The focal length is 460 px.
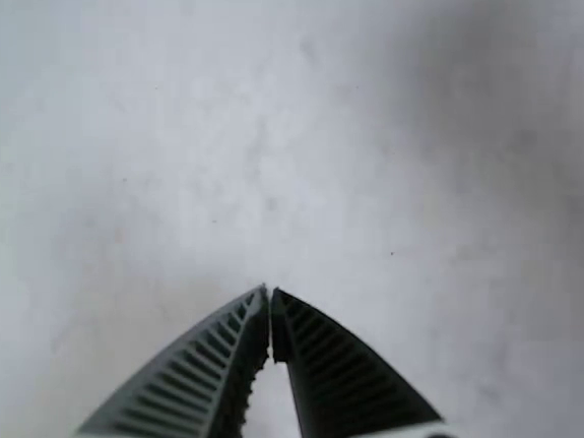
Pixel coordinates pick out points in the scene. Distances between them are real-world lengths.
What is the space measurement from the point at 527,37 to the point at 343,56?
71 millimetres

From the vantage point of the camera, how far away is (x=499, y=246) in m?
0.159

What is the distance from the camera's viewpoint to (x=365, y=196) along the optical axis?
174 millimetres

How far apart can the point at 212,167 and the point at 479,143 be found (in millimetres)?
105

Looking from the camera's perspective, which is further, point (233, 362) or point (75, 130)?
point (75, 130)

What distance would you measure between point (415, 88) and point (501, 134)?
36mm

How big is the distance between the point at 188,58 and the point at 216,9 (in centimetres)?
2.7

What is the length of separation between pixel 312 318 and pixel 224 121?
110 millimetres

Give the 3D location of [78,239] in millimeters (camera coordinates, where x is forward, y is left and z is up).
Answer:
(195, 90, -9)

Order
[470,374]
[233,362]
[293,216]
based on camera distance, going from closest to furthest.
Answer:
[233,362], [470,374], [293,216]

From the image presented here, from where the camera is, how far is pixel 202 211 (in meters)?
0.186

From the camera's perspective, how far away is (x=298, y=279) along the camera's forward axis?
0.562 feet

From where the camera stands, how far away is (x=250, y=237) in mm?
179

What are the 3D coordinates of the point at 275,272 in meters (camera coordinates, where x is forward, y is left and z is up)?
(0.174, 0.006, -0.020)

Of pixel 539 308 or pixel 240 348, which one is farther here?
pixel 539 308

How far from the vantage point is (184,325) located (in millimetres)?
176

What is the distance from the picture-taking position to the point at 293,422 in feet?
0.522

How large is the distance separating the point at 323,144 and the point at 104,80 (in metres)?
0.110

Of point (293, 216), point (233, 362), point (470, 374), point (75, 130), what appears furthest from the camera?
point (75, 130)

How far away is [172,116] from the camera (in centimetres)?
20.1

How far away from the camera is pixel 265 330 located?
0.394 feet

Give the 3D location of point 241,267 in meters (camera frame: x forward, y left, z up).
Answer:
(0.177, 0.020, -0.019)
